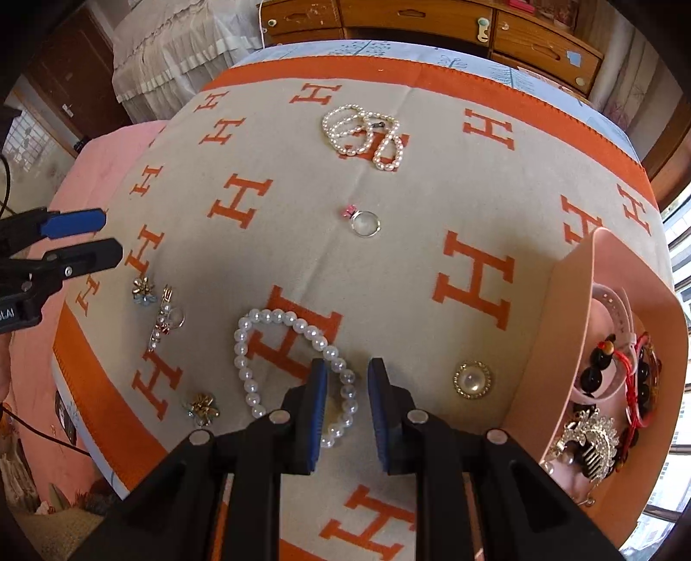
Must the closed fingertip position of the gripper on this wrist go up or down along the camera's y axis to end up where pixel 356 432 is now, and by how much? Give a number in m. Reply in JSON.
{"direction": "down", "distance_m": 0.032}

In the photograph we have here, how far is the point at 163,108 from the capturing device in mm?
1008

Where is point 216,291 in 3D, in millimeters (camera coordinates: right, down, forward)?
(-85, -4, 157)

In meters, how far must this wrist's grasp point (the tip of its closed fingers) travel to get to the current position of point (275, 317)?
0.050

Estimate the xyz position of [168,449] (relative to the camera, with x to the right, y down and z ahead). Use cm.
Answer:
(-12.4, 10.6, 13.0)

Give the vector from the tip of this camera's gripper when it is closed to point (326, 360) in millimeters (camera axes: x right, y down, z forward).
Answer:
(-11, -4, 5)

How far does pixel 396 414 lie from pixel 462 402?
5.7cm

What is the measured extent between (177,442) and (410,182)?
23.5cm

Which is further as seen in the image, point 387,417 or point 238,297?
point 238,297

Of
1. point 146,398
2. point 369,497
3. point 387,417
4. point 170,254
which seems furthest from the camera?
point 170,254

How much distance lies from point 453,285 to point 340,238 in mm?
70

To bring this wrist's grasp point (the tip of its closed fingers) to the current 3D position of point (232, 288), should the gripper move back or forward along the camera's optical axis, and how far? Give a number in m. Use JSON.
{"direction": "forward", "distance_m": 0.027}

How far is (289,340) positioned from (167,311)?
98mm

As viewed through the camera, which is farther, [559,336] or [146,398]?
[146,398]

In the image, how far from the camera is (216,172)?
0.195 m

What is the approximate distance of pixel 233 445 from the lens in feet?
0.222

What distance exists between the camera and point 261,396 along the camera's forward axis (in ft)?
0.437

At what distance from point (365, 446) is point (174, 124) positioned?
432mm

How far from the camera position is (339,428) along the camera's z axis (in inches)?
4.79

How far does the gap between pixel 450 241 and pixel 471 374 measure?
7.6 centimetres

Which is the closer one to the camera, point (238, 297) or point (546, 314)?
point (546, 314)

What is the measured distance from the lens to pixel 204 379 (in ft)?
0.463

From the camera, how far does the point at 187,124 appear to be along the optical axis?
0.244m

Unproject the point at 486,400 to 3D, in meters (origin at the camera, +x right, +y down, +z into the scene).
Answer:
(0.072, 0.053, 0.115)

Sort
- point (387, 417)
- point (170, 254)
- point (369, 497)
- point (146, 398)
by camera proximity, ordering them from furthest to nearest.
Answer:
point (170, 254) > point (146, 398) > point (369, 497) > point (387, 417)

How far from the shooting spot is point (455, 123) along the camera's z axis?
0.568 feet

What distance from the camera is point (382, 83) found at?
0.669ft
